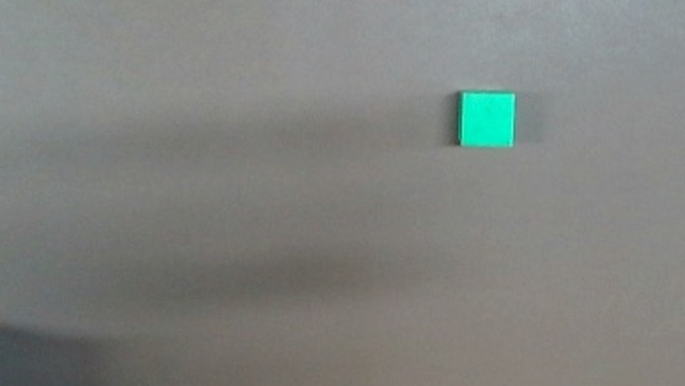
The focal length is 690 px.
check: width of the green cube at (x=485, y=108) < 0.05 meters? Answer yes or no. Yes.
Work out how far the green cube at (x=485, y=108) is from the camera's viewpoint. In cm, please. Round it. 46 centimeters.
